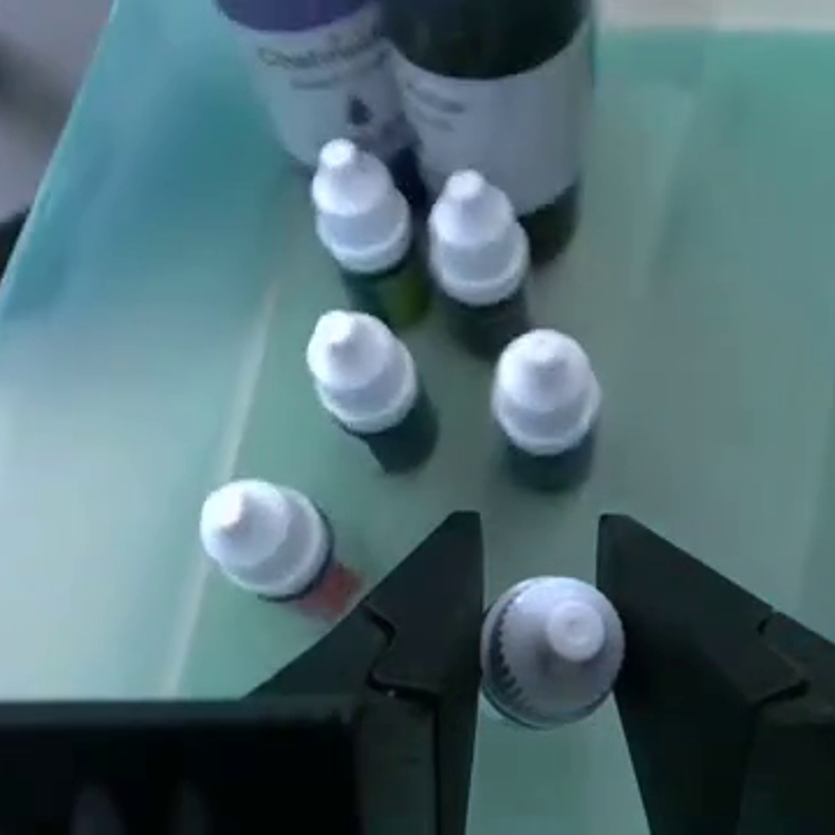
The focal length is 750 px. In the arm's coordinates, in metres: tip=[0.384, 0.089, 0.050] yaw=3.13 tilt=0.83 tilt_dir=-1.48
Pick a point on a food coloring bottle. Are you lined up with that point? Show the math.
Food coloring bottle: pixel (548, 655)
Going straight down, the gripper lands at: (560, 620)
Offset right in the image ≈ -0.001 m
Offset up in the image ≈ -0.019 m
Image right, in the arm's axes = (cos(yaw), sin(yaw)) = (cos(3.13), sin(3.13)) = (-1.000, 0.012)
Image up, in the arm's axes = (-sin(yaw), cos(yaw)) = (-0.012, -1.000)
Move = offset right × image right + offset up × image up = -0.001 × (-1.000, 0.012) + (-0.019) × (-0.012, -1.000) = (0.001, 0.019) m
Goal = tip + move = (0.384, 0.089) + (0.001, 0.019) = (0.385, 0.108) m
Distance to move = √(0.001² + 0.019²) = 0.019 m
Lined up (within 0.02 m)? 0.019 < 0.02, so yes
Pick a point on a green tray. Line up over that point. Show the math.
Green tray: pixel (829, 349)
Going straight down, the gripper lands at: (560, 620)
Offset right in the image ≈ 0.060 m
Offset up in the image ≈ 0.055 m
Image right, in the arm's axes = (cos(yaw), sin(yaw)) = (cos(3.13), sin(3.13)) = (-1.000, 0.012)
Image up, in the arm's axes = (-sin(yaw), cos(yaw)) = (-0.012, -1.000)
Move = offset right × image right + offset up × image up = 0.060 × (-1.000, 0.012) + 0.055 × (-0.012, -1.000) = (-0.061, -0.054) m
Goal = tip + move = (0.384, 0.089) + (-0.061, -0.054) = (0.323, 0.035) m
Distance to move = √((-0.061)² + (-0.054)²) = 0.081 m
Lined up before the move (within 0.02 m)? 0.081 ≥ 0.02, so no
